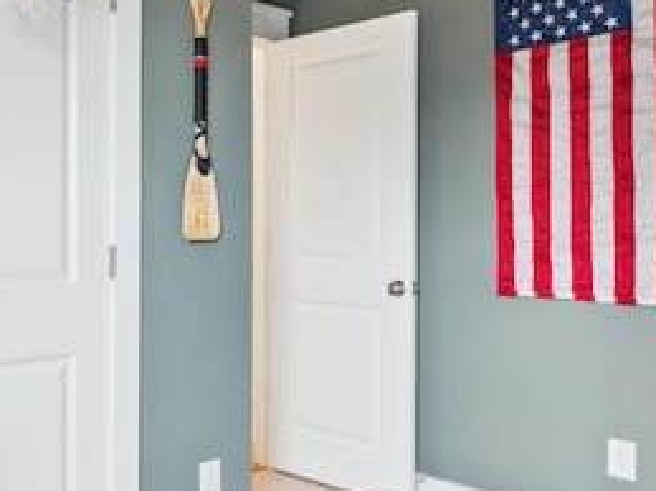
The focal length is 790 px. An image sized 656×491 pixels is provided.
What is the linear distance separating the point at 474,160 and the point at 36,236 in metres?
1.88

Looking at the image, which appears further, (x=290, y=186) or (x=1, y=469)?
(x=290, y=186)

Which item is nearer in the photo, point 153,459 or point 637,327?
point 153,459

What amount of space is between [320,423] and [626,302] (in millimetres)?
1369

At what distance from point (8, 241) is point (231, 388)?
92cm

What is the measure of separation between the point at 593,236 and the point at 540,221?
0.63ft

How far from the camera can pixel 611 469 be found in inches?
115

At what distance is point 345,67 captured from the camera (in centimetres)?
341

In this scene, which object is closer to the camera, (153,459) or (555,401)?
(153,459)

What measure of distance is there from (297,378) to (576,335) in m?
1.22

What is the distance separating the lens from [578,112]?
115 inches

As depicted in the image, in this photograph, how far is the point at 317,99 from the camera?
11.5 feet

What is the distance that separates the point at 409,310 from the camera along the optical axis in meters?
3.26

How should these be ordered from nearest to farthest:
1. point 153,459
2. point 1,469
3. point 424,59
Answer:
point 1,469 → point 153,459 → point 424,59

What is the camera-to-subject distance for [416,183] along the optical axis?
10.8ft

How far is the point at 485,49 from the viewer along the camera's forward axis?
3175mm

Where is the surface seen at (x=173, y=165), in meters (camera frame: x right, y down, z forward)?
(-0.45, -0.23, 2.24)

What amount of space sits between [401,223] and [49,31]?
175 cm

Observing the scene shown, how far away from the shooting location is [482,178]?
321 cm

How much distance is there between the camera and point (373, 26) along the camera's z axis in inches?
130

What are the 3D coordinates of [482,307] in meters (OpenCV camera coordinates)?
(0.58, 0.24, 3.21)

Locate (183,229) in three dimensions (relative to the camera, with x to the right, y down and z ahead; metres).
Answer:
(-0.43, -0.05, 2.27)

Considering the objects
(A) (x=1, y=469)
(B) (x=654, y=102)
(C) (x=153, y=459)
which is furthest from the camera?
(B) (x=654, y=102)
